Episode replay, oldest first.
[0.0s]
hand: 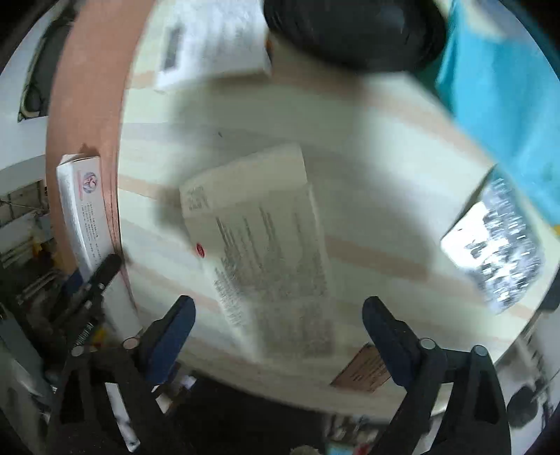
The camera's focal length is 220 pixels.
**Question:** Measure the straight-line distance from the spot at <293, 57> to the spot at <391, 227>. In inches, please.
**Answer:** 4.1 inches.

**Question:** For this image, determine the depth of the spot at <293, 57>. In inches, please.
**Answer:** 3.2 inches.

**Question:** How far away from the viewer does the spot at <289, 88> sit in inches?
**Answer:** 3.5 inches.

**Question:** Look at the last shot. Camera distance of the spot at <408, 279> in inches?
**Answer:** 4.7 inches.

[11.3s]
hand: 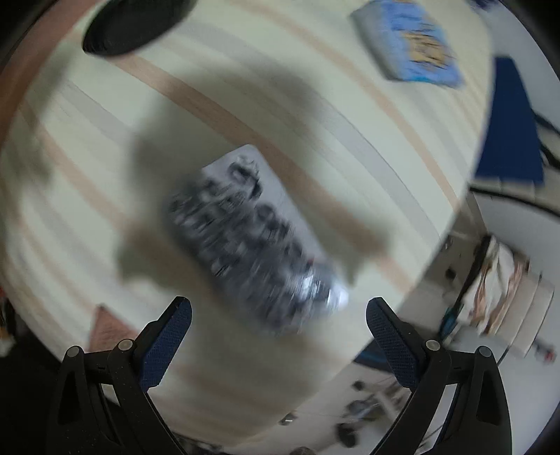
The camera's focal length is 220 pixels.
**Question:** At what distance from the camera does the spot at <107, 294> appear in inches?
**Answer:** 5.1 inches.

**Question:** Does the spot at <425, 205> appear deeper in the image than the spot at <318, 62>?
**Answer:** Yep.

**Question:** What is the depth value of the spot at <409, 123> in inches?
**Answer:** 5.3 inches.

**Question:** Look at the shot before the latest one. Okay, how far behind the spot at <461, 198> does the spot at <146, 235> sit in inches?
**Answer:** 2.8 inches.

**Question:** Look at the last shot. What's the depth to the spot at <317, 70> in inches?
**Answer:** 4.6 inches.

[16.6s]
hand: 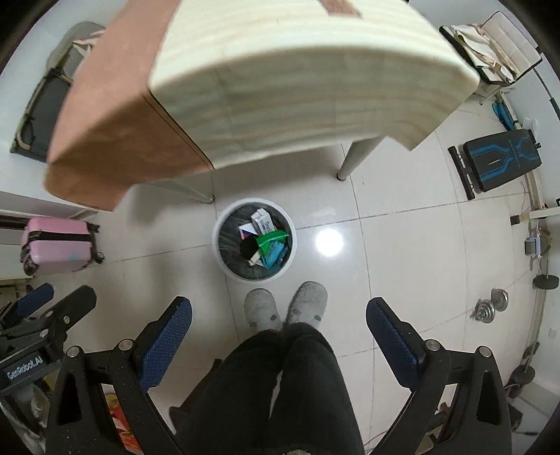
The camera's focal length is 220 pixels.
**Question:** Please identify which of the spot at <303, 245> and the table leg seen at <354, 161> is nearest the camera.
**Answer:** The table leg seen at <354, 161>.

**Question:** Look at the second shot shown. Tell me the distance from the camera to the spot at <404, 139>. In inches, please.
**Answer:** 5.4 inches.

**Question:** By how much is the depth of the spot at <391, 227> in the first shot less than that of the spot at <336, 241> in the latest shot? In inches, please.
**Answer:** 28.5 inches.

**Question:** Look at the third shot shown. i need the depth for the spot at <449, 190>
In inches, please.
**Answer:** 31.7 inches.

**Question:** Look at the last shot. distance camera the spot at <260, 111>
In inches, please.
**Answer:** 10.4 inches.

